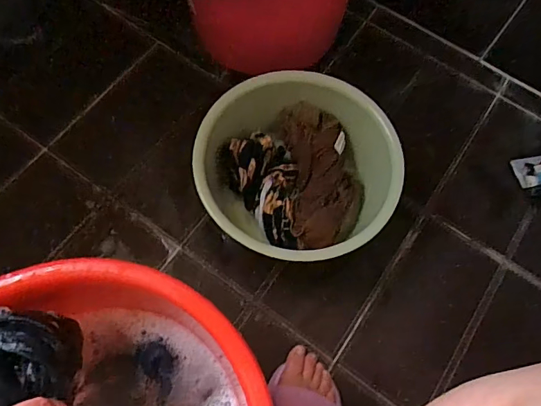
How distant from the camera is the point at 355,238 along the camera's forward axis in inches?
25.45

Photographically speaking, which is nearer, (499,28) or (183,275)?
(183,275)

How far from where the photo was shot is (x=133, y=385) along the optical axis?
0.501 meters

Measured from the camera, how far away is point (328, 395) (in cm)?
64.3

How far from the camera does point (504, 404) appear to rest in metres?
0.305

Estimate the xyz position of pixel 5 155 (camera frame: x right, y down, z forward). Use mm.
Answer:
(-510, -91, 865)

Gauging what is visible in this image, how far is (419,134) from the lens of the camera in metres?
0.868

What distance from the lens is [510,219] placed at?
802mm

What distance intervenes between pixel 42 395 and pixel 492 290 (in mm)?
671

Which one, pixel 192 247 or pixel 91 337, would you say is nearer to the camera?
pixel 91 337

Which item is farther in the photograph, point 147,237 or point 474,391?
point 147,237

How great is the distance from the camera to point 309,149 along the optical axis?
2.478 feet

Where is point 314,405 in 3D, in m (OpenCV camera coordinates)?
(0.058, 0.272, 0.602)

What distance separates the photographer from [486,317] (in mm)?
743

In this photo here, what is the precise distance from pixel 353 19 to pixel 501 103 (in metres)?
0.345

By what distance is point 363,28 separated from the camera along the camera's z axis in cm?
93.9

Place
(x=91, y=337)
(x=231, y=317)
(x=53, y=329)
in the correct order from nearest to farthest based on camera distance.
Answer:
1. (x=53, y=329)
2. (x=91, y=337)
3. (x=231, y=317)

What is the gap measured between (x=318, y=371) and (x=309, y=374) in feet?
0.053

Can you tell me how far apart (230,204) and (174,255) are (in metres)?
0.125

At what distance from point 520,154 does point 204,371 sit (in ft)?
2.340

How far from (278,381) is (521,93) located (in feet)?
2.415

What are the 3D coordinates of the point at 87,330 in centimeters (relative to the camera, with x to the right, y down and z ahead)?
(-20.6, 14.4, 50.7)

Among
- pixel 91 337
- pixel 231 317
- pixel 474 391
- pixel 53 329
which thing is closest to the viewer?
pixel 474 391
